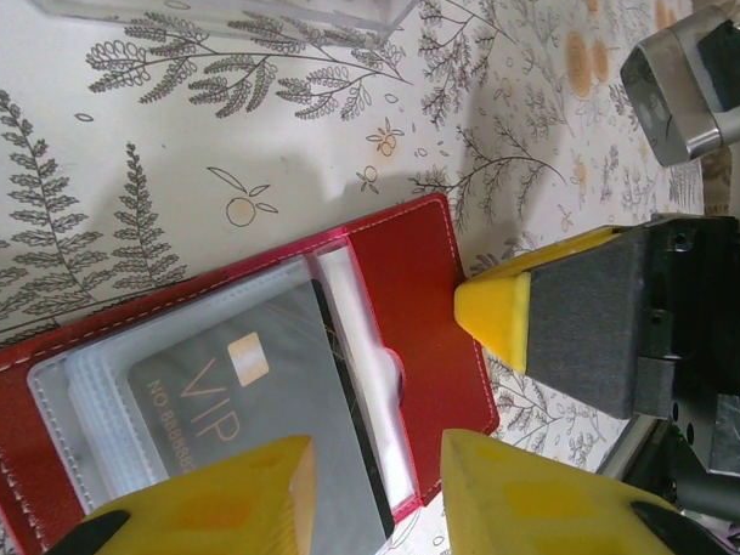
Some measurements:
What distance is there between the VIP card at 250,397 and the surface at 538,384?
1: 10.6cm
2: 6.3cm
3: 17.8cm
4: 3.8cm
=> 3
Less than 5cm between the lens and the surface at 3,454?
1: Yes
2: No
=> 2
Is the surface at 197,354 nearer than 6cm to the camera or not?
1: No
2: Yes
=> 1
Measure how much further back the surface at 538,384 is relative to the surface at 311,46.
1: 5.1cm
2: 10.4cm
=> 2
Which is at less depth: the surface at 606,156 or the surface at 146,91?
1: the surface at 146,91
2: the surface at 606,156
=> 1
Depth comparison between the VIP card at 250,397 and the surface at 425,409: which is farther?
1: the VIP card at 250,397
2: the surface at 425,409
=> 2
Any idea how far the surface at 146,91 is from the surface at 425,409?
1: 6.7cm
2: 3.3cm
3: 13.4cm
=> 3
